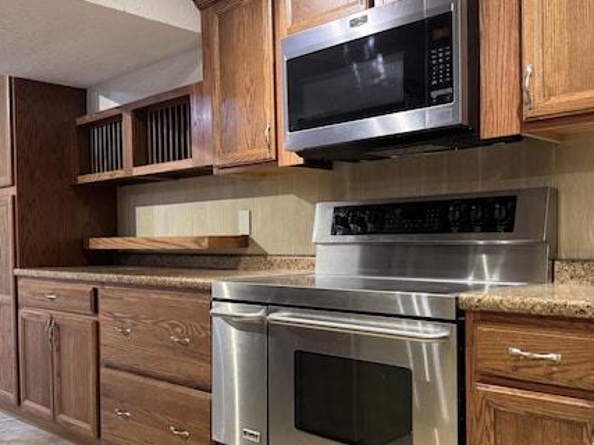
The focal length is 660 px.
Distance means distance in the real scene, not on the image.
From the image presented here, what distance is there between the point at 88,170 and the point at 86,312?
4.03 ft

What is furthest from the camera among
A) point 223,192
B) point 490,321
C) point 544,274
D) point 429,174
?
point 223,192

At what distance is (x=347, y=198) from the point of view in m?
2.67

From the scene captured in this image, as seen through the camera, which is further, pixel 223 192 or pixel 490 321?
pixel 223 192

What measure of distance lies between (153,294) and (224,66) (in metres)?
0.98

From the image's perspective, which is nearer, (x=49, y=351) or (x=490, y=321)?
(x=490, y=321)

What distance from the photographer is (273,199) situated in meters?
3.00

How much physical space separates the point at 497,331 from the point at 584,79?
0.71 m

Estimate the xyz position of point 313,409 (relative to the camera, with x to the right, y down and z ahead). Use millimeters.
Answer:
(51, 571, 1975)

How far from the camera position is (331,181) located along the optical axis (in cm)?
273

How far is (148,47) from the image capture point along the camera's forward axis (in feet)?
10.8

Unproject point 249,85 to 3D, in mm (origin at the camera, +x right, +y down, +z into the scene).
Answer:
(-186, -541, 2656)

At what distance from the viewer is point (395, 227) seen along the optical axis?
2.39 m

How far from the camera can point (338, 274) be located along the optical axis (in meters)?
2.54

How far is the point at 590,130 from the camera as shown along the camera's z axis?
188 centimetres

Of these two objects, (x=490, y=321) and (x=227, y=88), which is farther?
(x=227, y=88)

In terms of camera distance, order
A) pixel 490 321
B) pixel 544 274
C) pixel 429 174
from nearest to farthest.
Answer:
pixel 490 321 < pixel 544 274 < pixel 429 174

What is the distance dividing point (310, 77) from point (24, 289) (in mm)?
2185

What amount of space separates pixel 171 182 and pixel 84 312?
2.93 ft

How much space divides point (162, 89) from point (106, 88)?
22.7 inches

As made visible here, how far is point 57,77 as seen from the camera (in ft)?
12.5

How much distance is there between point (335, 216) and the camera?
261 centimetres

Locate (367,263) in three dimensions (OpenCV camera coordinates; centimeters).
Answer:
(27, 15, 246)
